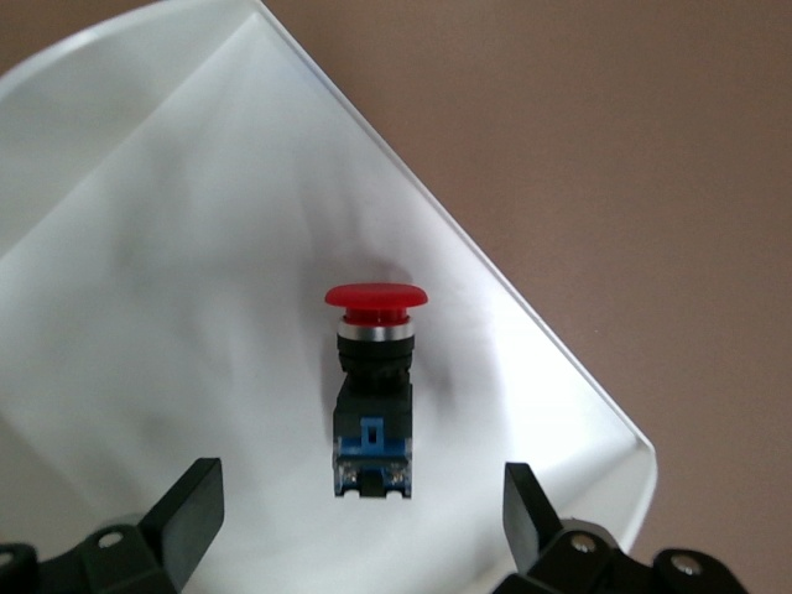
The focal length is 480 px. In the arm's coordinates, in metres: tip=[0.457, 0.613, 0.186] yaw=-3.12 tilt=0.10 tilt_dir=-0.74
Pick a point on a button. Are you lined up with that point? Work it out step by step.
Button: pixel (371, 384)
Spot straight below the gripper: (371, 458)
Offset right in the image ≈ 0.001 m
Offset up in the image ≈ 0.028 m
Image right, in the arm's axes = (cos(yaw), sin(yaw)) = (cos(-3.12), sin(-3.12)) = (-1.000, -0.022)
Image up, in the arm's axes = (-sin(yaw), cos(yaw)) = (0.022, -1.000)
Move = offset right × image right + offset up × image up = 0.001 × (-1.000, -0.022) + 0.028 × (0.022, -1.000) = (0.000, -0.028) m
Target = tip + move = (0.457, 0.613) + (0.000, -0.028) = (0.457, 0.585) m
Distance to move = √(0.000² + (-0.028)²) = 0.028 m
Lined up (within 0.02 m)? 0.028 ≥ 0.02, so no
